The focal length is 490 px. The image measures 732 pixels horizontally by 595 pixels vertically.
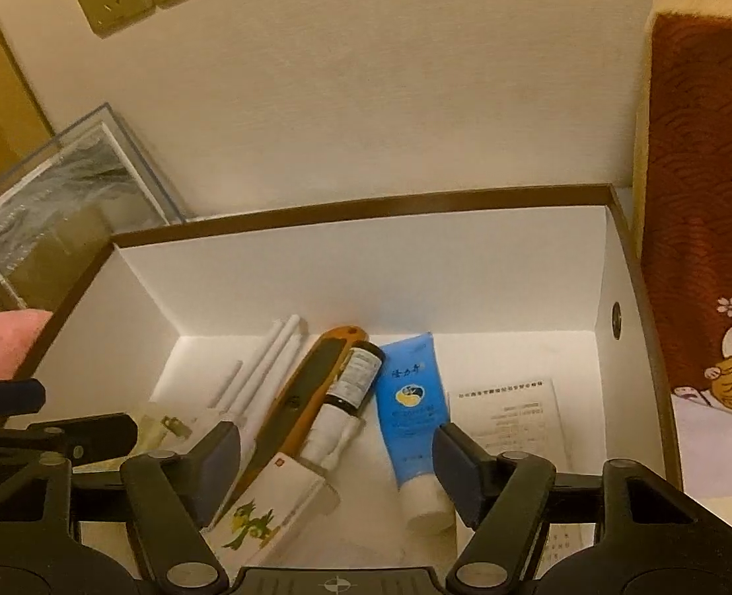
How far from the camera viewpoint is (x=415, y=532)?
248 millimetres

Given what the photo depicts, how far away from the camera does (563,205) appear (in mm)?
246

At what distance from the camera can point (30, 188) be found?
0.412 metres

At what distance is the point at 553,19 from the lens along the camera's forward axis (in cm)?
32.6

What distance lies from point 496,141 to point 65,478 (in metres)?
0.424

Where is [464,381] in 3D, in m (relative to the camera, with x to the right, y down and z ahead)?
(0.064, 0.054, 0.312)

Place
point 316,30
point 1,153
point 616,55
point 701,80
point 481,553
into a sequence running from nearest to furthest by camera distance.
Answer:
point 481,553 → point 701,80 → point 616,55 → point 316,30 → point 1,153

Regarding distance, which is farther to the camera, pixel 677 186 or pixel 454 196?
pixel 454 196

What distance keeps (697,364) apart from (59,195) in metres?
0.560

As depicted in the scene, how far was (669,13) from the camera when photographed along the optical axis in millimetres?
138

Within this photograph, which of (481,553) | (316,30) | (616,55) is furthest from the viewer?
(316,30)

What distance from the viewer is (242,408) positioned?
335 millimetres

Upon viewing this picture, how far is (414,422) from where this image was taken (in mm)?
287

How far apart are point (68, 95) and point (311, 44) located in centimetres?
30.2

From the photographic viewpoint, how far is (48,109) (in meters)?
0.476

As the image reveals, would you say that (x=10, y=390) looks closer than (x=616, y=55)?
Yes

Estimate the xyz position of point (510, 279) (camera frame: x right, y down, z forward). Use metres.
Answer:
(0.088, -0.011, 0.292)

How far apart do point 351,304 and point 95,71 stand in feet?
1.264

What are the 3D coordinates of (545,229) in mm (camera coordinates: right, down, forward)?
(100, -38, 260)

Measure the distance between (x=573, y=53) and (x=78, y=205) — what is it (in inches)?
19.28

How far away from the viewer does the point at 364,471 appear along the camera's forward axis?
0.931 ft

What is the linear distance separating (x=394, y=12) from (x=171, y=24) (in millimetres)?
208

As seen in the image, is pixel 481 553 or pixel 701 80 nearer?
pixel 481 553
